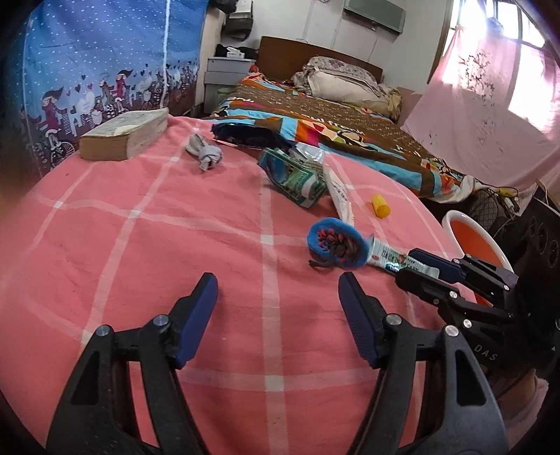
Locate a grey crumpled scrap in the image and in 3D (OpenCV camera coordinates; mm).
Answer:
(206,153), at (-69, -70, 198)

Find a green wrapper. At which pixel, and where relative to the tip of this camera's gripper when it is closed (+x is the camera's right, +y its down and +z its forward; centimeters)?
[297,179], offset (1.9, -7.4, 5.6)

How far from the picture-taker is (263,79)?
1.69 m

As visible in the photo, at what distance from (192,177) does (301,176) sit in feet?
0.34

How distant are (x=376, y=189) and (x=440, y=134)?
149.0cm

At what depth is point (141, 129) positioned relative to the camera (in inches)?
8.36

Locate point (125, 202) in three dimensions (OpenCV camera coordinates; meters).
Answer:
(-0.127, -0.017, 0.149)

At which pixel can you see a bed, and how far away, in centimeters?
(331,115), 113.1 centimeters

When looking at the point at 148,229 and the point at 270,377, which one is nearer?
the point at 270,377

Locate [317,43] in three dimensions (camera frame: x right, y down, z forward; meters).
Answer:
(0.461, -2.001, 1.739)

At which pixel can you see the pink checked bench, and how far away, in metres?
(174, 224), 0.145 metres

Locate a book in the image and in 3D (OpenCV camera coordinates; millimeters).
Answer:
(122, 134), at (-174, -101, 184)

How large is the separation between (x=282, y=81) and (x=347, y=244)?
228.2cm

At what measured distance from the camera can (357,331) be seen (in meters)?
0.08

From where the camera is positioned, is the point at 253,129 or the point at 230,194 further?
the point at 253,129

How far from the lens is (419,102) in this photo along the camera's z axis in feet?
4.24

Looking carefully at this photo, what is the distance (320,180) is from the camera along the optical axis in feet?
0.58

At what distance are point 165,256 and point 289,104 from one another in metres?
1.25

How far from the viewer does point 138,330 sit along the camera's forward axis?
0.207 ft

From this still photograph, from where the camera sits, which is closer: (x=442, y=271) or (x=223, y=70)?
(x=442, y=271)

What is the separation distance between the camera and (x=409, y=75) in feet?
4.78

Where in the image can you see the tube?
(395, 257)

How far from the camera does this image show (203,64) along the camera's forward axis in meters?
1.46
